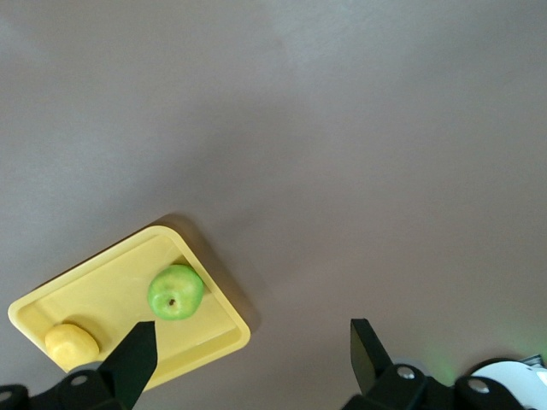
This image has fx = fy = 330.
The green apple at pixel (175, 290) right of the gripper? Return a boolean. false
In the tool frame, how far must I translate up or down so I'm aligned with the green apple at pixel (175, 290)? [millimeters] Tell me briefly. The gripper should go 99 mm down.
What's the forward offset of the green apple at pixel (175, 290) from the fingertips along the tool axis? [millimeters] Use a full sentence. Along where the gripper points, the separation between its tips and the green apple at pixel (175, 290) is 306 mm.
